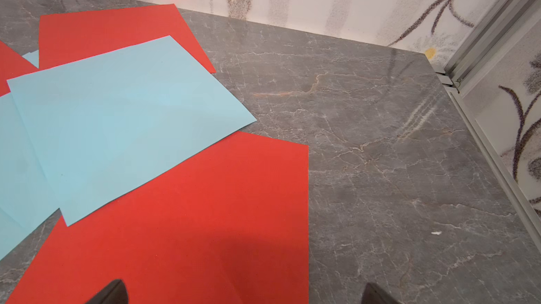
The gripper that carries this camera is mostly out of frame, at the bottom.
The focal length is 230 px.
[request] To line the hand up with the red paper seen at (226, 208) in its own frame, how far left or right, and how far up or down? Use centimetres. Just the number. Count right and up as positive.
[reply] [-1.4, -3.3]
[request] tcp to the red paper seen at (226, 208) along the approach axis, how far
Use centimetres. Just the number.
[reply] 10.0
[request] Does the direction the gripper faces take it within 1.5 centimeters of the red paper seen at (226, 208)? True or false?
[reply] False.
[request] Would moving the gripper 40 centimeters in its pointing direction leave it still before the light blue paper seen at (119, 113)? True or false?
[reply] False.
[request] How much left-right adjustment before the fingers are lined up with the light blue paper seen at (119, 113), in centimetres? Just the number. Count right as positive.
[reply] -13.2
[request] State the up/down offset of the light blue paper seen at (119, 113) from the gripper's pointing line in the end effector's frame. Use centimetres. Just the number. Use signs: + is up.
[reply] 2.1
